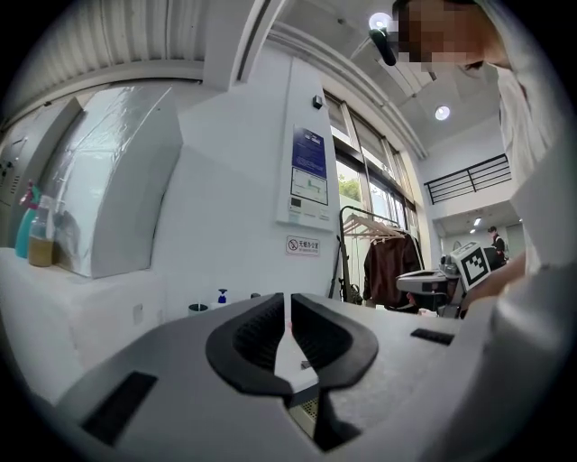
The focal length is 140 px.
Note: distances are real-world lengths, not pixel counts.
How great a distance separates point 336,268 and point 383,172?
2575 mm

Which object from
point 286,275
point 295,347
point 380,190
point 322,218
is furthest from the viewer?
point 380,190

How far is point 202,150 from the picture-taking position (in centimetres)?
66.6

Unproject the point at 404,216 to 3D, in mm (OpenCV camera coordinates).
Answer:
(2900, -280, 2749)

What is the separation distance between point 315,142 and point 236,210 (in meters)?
0.92

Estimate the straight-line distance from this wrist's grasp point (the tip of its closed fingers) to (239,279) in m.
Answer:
0.63

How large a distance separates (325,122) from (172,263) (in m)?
1.81

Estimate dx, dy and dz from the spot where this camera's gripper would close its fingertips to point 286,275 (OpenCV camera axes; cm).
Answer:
(-1.3, 22.7, 65.3)

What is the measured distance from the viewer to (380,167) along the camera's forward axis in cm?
230.3

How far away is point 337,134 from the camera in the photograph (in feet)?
7.25

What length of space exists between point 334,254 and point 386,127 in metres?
5.07

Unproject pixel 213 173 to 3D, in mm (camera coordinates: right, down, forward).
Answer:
(-414, -301, 678)

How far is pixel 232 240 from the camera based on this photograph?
0.67 m

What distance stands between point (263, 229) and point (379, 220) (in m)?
1.27

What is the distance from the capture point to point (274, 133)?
36.63 inches

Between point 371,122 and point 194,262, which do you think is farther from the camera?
point 371,122

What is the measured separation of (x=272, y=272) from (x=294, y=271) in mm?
137

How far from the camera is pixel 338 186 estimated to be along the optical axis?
3.524 feet

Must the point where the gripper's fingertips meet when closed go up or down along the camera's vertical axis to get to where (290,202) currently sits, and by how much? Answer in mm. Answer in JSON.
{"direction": "up", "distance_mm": 206}

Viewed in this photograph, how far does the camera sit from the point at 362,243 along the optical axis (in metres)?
1.50

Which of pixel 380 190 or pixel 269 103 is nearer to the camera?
pixel 269 103

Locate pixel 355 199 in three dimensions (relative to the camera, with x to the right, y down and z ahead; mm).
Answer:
(1031, -416, 1897)

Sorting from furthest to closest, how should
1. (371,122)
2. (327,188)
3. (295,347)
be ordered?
(371,122), (327,188), (295,347)

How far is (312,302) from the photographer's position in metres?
0.09

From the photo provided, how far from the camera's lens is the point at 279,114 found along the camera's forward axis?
100.8 centimetres

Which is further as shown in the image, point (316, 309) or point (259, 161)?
point (259, 161)

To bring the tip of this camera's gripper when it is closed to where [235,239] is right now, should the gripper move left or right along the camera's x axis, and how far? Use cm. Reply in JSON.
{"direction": "left", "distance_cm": 27.4}
